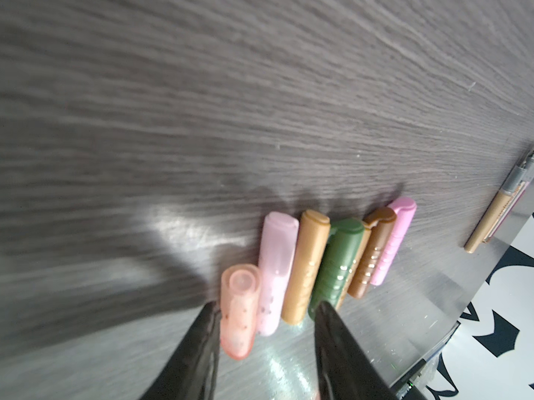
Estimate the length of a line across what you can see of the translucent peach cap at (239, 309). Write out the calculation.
Physical size ≈ 3.9 cm
Endpoints: (236, 359), (242, 264)
Size in the image = √((242 - 236)² + (359 - 264)²) = 95 px
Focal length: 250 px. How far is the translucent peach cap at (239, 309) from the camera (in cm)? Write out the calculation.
Distance = focal length × physical size / size in the image = 250 × 3.9 / 95 = 10.3 cm
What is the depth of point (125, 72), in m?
0.054
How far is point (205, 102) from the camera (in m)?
0.067
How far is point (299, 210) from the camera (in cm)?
10.7
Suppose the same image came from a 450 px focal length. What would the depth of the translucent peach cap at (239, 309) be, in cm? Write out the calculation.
Distance = focal length × physical size / size in the image = 450 × 3.9 / 95 = 18.5 cm
